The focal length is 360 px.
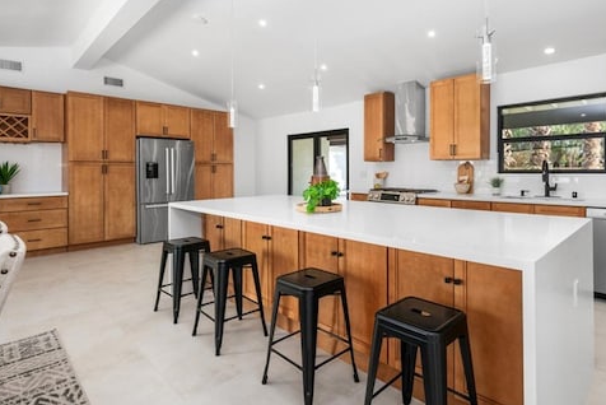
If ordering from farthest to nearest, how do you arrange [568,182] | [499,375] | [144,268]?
[144,268] > [568,182] > [499,375]

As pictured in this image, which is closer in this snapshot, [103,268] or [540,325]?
[540,325]

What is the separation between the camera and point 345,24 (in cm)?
403

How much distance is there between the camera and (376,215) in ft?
7.77

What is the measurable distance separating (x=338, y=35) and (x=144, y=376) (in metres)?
3.91

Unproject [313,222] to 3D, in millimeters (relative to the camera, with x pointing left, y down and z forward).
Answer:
(-75, 115, 2185)

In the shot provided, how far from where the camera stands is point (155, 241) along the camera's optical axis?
20.8 feet

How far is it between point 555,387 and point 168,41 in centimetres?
577

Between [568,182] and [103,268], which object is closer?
[568,182]

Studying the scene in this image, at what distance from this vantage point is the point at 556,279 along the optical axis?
1361mm

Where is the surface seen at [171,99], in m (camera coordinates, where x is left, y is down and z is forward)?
(2.52, -2.00, 7.17)

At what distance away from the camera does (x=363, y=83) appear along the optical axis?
5331 mm

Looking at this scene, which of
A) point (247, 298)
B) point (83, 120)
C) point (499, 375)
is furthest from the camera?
point (83, 120)

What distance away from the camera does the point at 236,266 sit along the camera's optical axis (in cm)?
259

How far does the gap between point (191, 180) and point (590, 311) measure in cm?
611

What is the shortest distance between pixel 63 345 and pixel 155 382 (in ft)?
3.13

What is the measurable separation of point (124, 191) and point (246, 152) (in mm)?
2758

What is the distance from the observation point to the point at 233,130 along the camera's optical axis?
774 cm

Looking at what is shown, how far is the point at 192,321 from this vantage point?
306cm

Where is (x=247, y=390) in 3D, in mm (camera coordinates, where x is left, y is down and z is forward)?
(299, 1050, 2108)

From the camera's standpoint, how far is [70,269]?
4.78 metres

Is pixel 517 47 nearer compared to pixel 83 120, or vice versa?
pixel 517 47

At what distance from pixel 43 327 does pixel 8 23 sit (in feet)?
12.6
